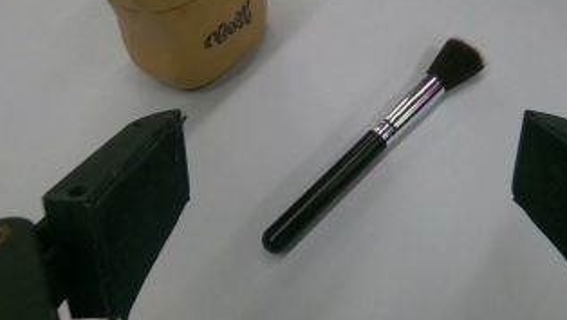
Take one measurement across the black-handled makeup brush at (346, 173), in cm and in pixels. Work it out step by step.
Real size: about 14.4 cm
Edges: (269, 251), (472, 48)
Size in the image = sqrt((472 - 269)^2 + (251 - 48)^2) = 287 px
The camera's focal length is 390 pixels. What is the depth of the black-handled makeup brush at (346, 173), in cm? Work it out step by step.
Depth = focal length * real size / size in the image = 390 * 14.4 / 287 = 19.6 cm
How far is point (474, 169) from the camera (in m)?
0.190
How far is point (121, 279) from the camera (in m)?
0.069
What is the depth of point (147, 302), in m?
0.168
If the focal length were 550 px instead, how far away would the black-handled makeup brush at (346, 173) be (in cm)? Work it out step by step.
Depth = focal length * real size / size in the image = 550 * 14.4 / 287 = 27.6 cm
